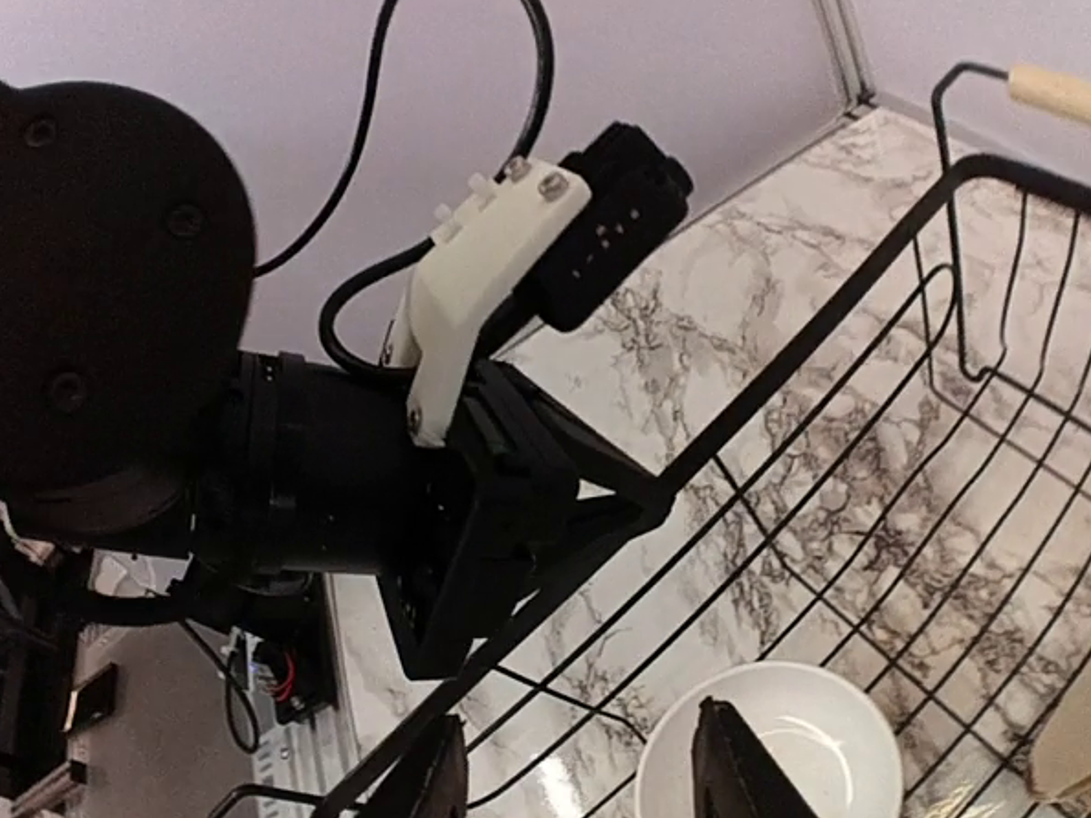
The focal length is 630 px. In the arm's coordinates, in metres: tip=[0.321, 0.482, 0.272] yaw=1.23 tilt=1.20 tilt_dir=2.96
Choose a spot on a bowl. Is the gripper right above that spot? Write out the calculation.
Bowl: at (824, 730)
Going straight down, the gripper lands at: (760, 813)
Error right in the image ~ 0.039 m
Error up in the image ~ 0.034 m
Image right, in the arm's axes = (cos(yaw), sin(yaw)) = (cos(1.23), sin(1.23)) = (0.334, 0.942)
Image up, in the arm's axes = (-sin(yaw), cos(yaw)) = (-0.942, 0.334)
Move = error right * image right + error up * image up = 0.039 * (0.334, 0.942) + 0.034 * (-0.942, 0.334) = (-0.019, 0.048) m
New position = tip + move = (0.321, 0.482) + (-0.019, 0.048) = (0.302, 0.530) m
Distance to move = sqrt((-0.019)**2 + 0.048**2) = 0.052 m
Lined up (within 0.02 m)? 0.052 >= 0.02, so no
